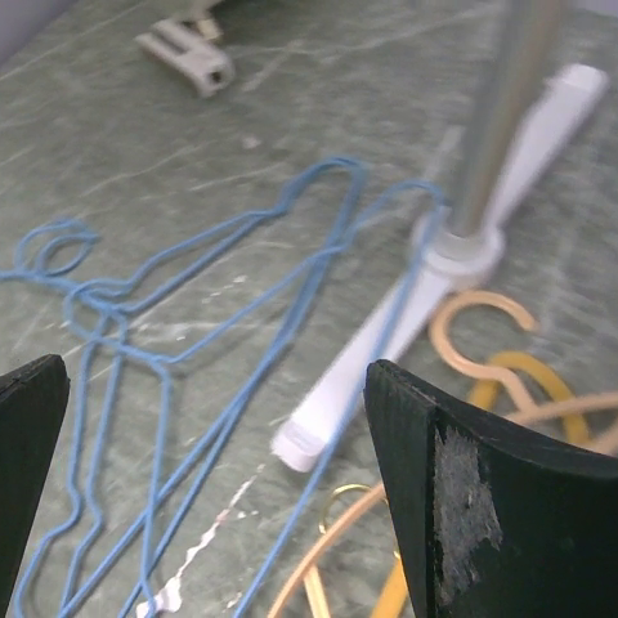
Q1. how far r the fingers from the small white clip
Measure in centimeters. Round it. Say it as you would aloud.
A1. Forty-three centimetres

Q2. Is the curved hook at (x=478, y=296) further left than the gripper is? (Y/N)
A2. N

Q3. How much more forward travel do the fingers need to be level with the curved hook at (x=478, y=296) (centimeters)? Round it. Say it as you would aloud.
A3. Fourteen centimetres

